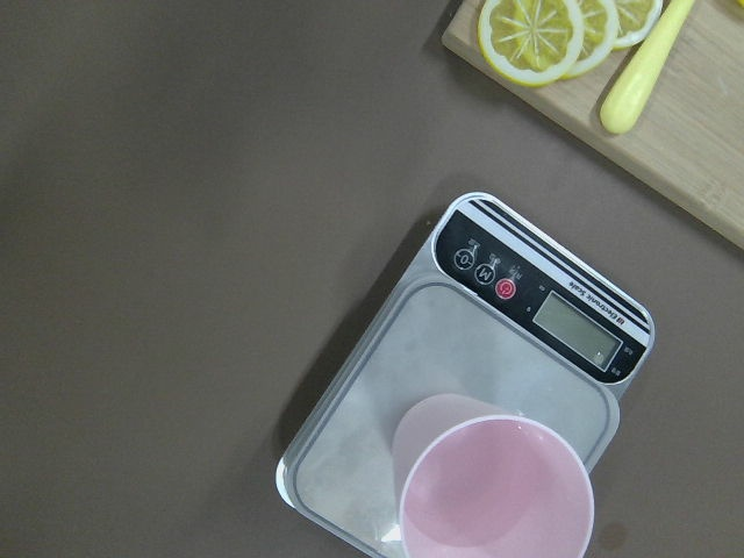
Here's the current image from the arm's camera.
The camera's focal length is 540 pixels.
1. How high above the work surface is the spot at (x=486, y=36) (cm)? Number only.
2.3
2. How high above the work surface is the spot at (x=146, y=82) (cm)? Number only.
0.0
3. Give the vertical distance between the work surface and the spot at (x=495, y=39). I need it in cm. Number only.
2.3
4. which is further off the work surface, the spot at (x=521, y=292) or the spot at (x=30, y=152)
spot at (x=521, y=292)
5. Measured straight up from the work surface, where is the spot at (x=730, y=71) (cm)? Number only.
1.7
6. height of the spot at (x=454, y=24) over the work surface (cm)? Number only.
1.6
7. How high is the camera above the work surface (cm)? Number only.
31.4
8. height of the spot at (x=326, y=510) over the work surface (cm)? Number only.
3.6
